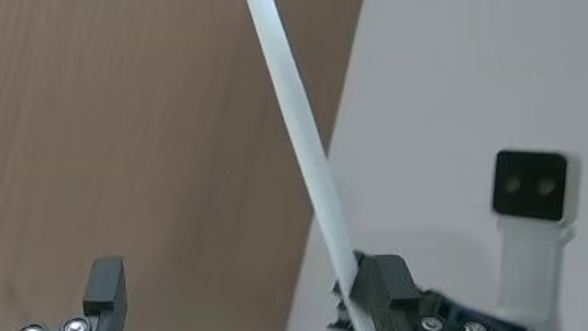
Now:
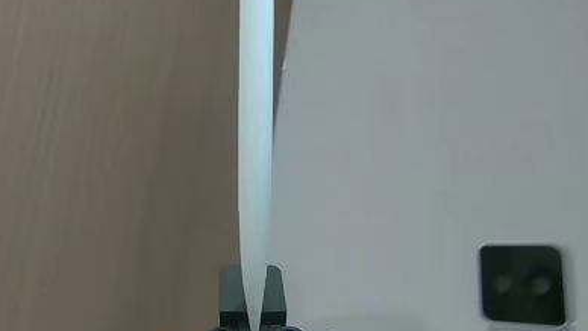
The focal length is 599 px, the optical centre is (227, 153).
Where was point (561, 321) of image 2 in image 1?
[559, 216]
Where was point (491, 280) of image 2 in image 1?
[503, 181]
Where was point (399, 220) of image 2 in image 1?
[463, 143]
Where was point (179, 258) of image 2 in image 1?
[247, 160]
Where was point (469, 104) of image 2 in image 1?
[548, 31]
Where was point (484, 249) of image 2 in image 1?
[500, 155]
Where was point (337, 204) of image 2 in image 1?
[404, 123]
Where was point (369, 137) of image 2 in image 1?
[442, 60]
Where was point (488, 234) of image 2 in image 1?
hidden
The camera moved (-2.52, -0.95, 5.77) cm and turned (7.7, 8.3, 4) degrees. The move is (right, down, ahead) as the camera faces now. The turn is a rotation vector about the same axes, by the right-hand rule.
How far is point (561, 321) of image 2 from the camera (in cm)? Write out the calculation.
Same point in image 1: (559, 216)
Lens distortion: small
Without the rotation = (559, 216) rotated by (-7.7, -8.3, -4) degrees = (465, 273)
Shift in x = 465 - 561 = -96 px
Pixels from centre = 465 - 227 = 238 px
Depth = (focal length * move right - pixels from centre * move ahead) / shift = (599 * (-2.52) - 238 * 5.77) / (-96) = (-1509.48 - 1373.26) / (-96) = -2882.74 / (-96) = 30.0 cm
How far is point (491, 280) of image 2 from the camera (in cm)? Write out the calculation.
Same point in image 1: (503, 181)
Lens distortion: small
Without the rotation = (503, 181) rotated by (-7.7, -8.3, -4) degrees = (410, 243)
Shift in x = 410 - 491 = -81 px
Pixels from centre = 410 - 227 = 183 px
Depth = (focal length * move right - pixels from centre * move ahead) / shift = (599 * (-2.52) - 183 * 5.77) / (-81) = (-1509.48 - 1055.91) / (-81) = -2565.39 / (-81) = 31.7 cm
